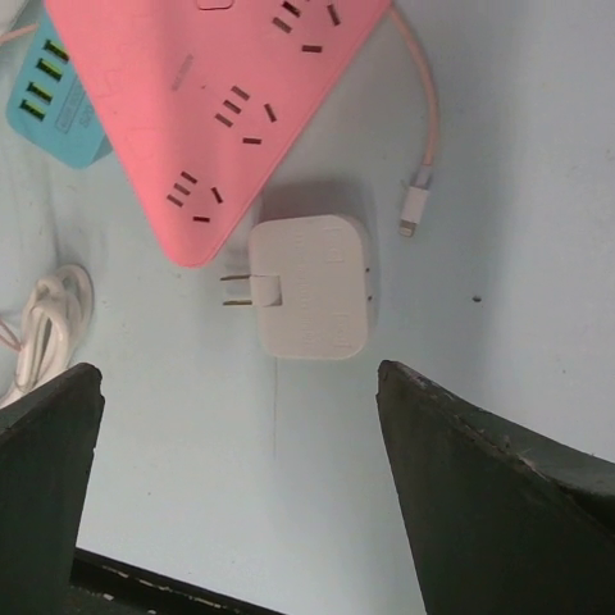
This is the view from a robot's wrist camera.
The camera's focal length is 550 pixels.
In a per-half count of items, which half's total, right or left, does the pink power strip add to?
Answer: left
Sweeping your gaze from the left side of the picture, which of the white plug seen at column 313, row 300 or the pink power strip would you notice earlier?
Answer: the pink power strip
